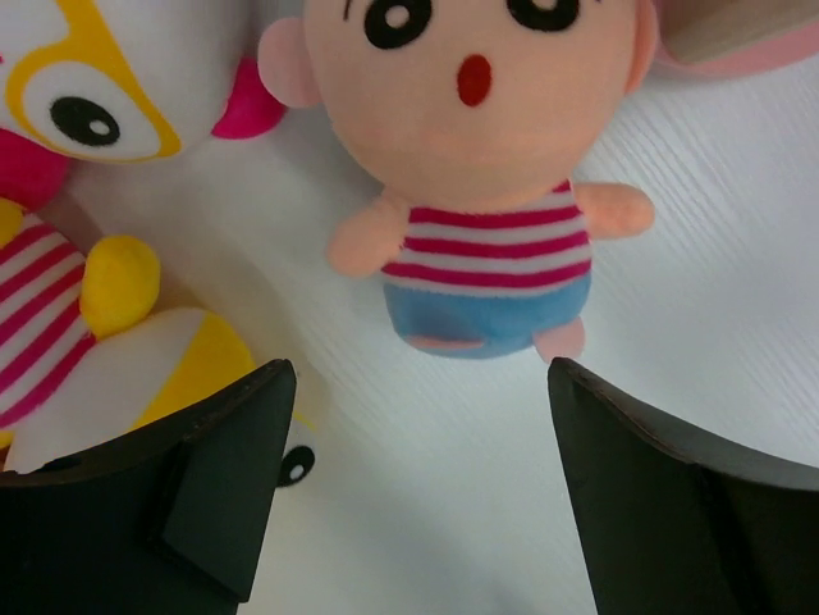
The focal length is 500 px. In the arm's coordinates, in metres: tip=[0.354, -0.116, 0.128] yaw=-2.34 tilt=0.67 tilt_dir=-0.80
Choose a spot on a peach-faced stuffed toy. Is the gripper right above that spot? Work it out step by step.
Peach-faced stuffed toy: at (470, 103)
Where the gripper would land: (418, 330)
Offset right in the image ≈ 0.016 m
Offset up in the image ≈ 0.080 m
Image right, in the arm's axes = (cos(yaw), sin(yaw)) = (cos(-2.34), sin(-2.34)) = (-0.696, -0.718)
Image up, in the arm's axes = (-sin(yaw), cos(yaw)) = (0.718, -0.696)
Move = offset right × image right + offset up × image up = 0.016 × (-0.696, -0.718) + 0.080 × (0.718, -0.696) = (0.046, -0.067) m
Goal = tip + move = (0.354, -0.116) + (0.046, -0.067) = (0.400, -0.183) m
Distance to move = √(0.046² + (-0.067)²) = 0.081 m
Lined up (within 0.02 m)? 0.081 ≥ 0.02, so no
